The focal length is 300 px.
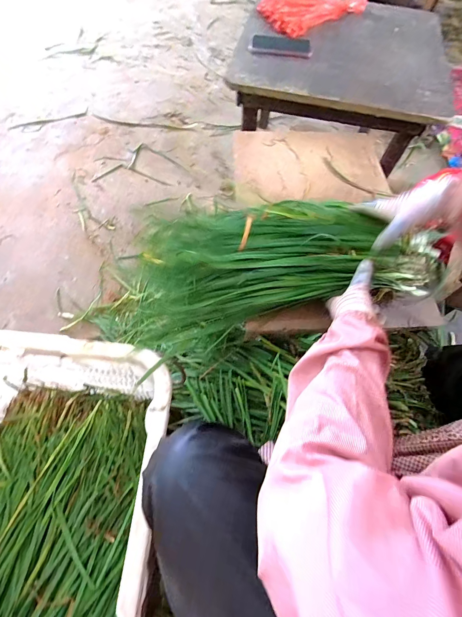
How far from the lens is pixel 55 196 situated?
110.9cm

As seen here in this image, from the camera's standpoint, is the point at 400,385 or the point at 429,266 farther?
the point at 400,385

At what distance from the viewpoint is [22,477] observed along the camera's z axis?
0.57m

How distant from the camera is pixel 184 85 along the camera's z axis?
1.45 m

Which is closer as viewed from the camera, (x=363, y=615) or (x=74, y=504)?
(x=363, y=615)

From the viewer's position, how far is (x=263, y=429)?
20.93 inches

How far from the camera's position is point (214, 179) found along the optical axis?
3.734 ft

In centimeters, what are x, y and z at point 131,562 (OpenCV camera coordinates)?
(-12.0, 30.7, 36.2)

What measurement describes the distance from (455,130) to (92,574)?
2033mm

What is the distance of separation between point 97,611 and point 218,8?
2628 mm

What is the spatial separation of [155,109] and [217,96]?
291 mm

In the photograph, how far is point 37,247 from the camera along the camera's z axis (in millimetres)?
982

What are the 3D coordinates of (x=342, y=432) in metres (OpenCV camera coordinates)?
(0.104, 0.115, 0.280)

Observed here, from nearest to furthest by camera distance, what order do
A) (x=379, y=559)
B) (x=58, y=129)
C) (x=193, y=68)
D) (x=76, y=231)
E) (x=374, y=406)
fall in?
(x=379, y=559), (x=374, y=406), (x=76, y=231), (x=58, y=129), (x=193, y=68)

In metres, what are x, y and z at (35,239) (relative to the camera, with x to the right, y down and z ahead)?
(-0.649, -0.229, 0.992)

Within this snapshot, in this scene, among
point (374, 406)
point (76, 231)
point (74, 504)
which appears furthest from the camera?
point (76, 231)

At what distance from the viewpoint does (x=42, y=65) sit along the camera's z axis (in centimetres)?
143.6

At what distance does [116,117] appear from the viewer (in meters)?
1.31

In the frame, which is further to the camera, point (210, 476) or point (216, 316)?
point (216, 316)

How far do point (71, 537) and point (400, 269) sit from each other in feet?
2.36

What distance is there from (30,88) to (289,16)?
4.087 feet

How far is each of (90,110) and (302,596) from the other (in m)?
1.65

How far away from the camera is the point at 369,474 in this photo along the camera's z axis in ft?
0.65
